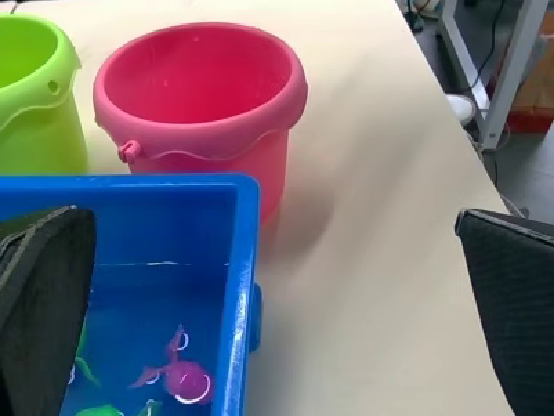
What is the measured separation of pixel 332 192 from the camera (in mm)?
357

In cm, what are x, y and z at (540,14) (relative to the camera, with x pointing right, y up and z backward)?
(58.2, 42.6, -126.4)

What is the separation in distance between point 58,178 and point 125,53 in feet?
0.320

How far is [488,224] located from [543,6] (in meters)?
1.357

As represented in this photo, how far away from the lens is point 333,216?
1.118 feet

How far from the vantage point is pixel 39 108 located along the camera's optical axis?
295mm

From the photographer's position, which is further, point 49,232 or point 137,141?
point 137,141

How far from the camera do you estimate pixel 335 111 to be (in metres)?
0.425

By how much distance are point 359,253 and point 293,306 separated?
2.20 inches

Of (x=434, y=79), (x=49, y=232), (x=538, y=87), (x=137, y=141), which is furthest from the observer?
(x=538, y=87)

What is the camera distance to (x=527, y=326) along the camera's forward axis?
0.257 feet

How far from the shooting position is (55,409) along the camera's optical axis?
0.073m

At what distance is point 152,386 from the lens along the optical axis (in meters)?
0.239

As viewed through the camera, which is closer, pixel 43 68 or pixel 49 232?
pixel 49 232

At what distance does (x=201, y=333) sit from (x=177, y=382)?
3.2cm

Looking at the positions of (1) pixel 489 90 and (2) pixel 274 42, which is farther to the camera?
(1) pixel 489 90

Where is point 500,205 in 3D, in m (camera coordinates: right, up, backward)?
(0.139, 0.001, -0.348)

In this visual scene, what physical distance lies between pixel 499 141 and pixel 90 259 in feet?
5.127

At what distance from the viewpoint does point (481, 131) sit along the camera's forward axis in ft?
4.847

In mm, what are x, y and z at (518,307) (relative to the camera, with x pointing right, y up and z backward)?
(36, -15, -81)

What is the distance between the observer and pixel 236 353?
0.190 meters

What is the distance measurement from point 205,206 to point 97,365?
9.1cm

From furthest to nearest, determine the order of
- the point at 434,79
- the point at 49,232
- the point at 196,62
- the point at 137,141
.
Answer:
1. the point at 434,79
2. the point at 196,62
3. the point at 137,141
4. the point at 49,232
